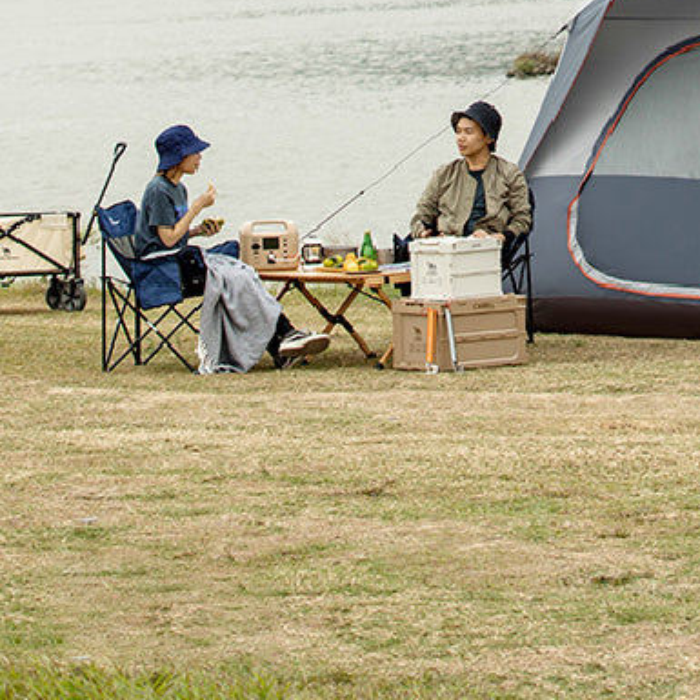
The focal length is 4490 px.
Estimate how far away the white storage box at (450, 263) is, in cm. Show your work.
Endpoints: (409, 267), (501, 267)
Physical span ≈ 39.6 cm
Span in the image = 501 − 409 = 92 px
Distance = focal length × physical span / span in the image = 4490 × 39.6 / 92 = 1932.7 cm
